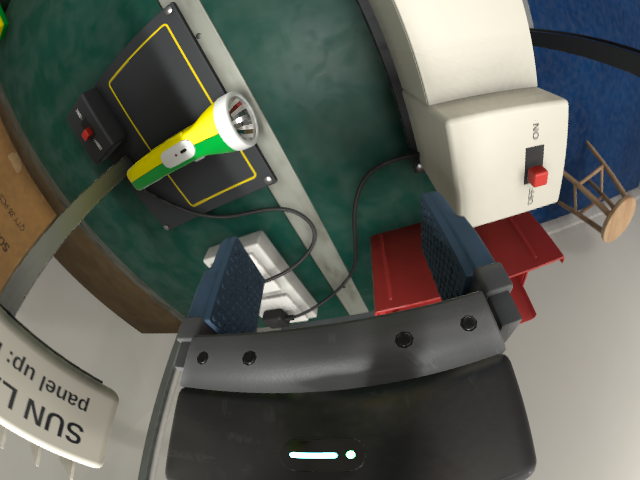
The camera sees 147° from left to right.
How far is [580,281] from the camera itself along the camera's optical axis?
2.675ft

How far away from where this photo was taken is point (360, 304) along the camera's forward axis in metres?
0.464

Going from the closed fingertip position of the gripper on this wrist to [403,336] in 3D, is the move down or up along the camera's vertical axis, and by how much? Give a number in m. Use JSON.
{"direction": "down", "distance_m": 0.023}

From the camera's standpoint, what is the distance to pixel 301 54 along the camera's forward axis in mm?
192

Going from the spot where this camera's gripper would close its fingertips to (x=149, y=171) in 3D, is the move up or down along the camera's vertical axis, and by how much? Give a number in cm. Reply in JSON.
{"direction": "up", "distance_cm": 7.8}

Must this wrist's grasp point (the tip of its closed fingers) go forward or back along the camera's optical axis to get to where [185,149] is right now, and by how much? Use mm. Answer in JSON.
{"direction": "forward", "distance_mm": 78}

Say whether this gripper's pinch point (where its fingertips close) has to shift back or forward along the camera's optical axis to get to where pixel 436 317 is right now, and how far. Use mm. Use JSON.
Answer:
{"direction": "back", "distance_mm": 73}

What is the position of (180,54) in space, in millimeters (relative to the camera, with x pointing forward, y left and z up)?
(179, 144, 191)

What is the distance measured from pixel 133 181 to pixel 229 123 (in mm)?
163

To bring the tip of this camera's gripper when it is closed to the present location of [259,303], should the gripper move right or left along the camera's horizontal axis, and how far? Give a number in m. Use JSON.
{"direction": "left", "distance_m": 0.041}

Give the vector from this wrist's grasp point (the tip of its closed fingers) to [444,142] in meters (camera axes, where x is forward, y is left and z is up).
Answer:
(0.005, -0.072, 0.063)

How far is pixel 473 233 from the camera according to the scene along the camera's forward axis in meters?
0.083

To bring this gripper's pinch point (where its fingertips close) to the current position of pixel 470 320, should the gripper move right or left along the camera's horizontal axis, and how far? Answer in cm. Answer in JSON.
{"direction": "right", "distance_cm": 3.2}

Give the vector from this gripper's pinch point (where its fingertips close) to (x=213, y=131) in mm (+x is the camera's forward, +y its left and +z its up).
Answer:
(58, 100, 96)

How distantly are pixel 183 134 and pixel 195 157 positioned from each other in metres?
0.027

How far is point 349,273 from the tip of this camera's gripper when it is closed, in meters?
0.274

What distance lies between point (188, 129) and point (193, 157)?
2.9 cm

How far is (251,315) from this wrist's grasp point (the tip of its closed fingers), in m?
0.058

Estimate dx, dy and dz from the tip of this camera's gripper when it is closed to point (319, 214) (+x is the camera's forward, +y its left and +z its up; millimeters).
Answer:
(194, 8, 35)

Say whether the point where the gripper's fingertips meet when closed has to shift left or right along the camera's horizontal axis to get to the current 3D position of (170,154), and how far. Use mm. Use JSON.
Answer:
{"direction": "left", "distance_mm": 159}
